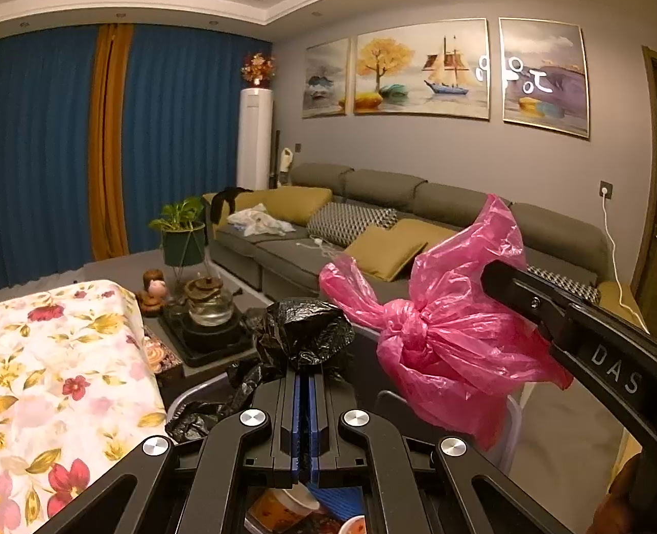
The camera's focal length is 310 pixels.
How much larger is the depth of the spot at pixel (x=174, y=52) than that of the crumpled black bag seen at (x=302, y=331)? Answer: 2.16 meters.
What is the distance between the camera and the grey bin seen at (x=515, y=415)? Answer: 0.21 meters.
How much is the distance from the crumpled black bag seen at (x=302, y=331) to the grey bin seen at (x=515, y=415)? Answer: 0.23 meters.
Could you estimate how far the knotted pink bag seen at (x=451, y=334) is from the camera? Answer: 0.12 meters.
